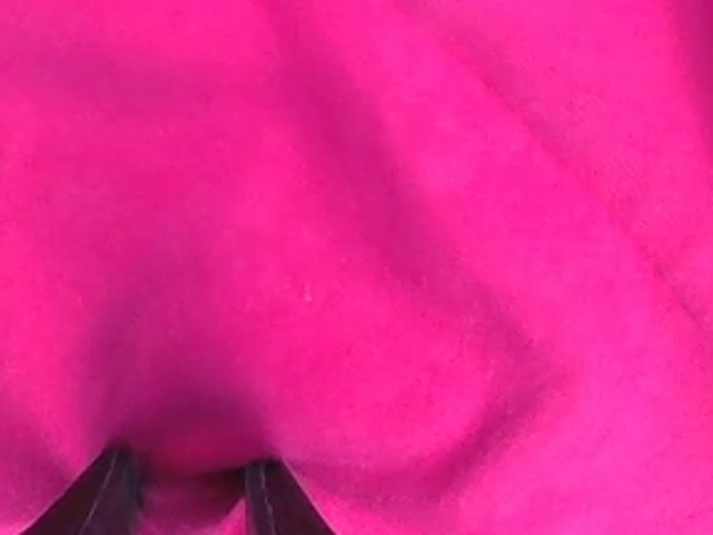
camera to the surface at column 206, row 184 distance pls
12.6 cm
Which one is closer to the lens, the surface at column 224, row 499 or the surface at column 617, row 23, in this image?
the surface at column 617, row 23
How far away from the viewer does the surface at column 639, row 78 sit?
12.9 cm
